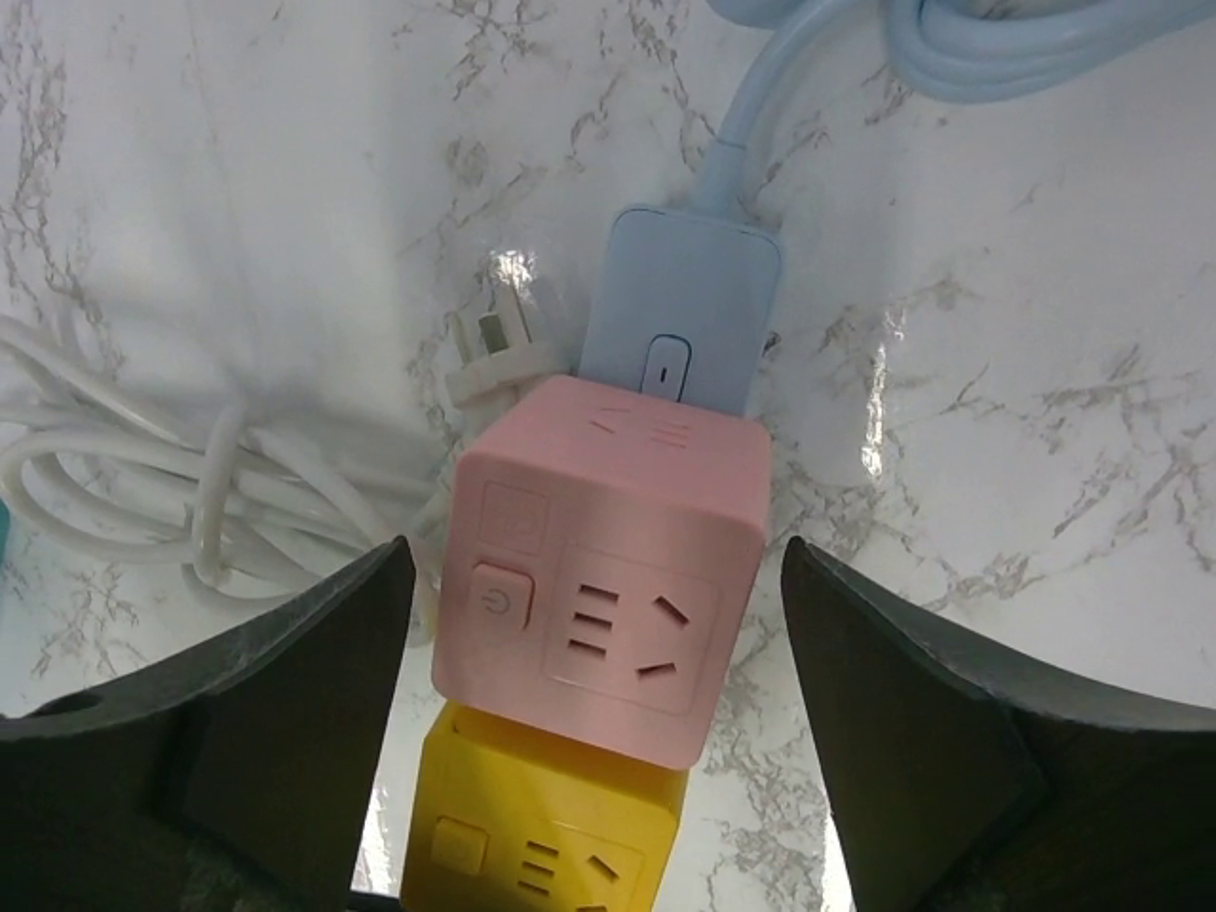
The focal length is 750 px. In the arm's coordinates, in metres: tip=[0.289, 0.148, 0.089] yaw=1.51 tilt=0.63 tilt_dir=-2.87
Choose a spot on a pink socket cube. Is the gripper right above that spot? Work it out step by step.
Pink socket cube: at (610, 508)
Going straight down, the gripper lands at: (595, 561)
Offset right in the picture ≈ 0.005 m
Offset up in the picture ≈ 0.014 m
Picture right, in the arm's axes = (cos(yaw), sin(yaw)) = (cos(1.51), sin(1.51)) = (0.061, 0.998)
Picture up, in the arm's axes = (-sin(yaw), cos(yaw)) = (-0.998, 0.061)
Move = offset right × picture right + offset up × picture up = 0.005 × (0.061, 0.998) + 0.014 × (-0.998, 0.061) = (-0.014, 0.006) m
Goal = tip + move = (0.289, 0.148) + (-0.014, 0.006) = (0.275, 0.154) m
Distance to move = √((-0.014)² + 0.006²) = 0.015 m
Lined up (within 0.02 m)? 0.015 < 0.02, so yes
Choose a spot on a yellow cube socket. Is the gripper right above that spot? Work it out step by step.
Yellow cube socket: at (534, 817)
Going straight down, the gripper lands at: (595, 561)
Offset right in the picture ≈ -0.012 m
Offset up in the picture ≈ -0.060 m
Picture right, in the arm's axes = (cos(yaw), sin(yaw)) = (cos(1.51), sin(1.51)) = (0.061, 0.998)
Picture up, in the arm's axes = (-sin(yaw), cos(yaw)) = (-0.998, 0.061)
Move = offset right × picture right + offset up × picture up = -0.012 × (0.061, 0.998) + (-0.060) × (-0.998, 0.061) = (0.059, -0.016) m
Goal = tip + move = (0.289, 0.148) + (0.059, -0.016) = (0.348, 0.132) m
Distance to move = √(0.059² + (-0.016)²) = 0.061 m
Lined up (within 0.02 m)? 0.061 ≥ 0.02, so no
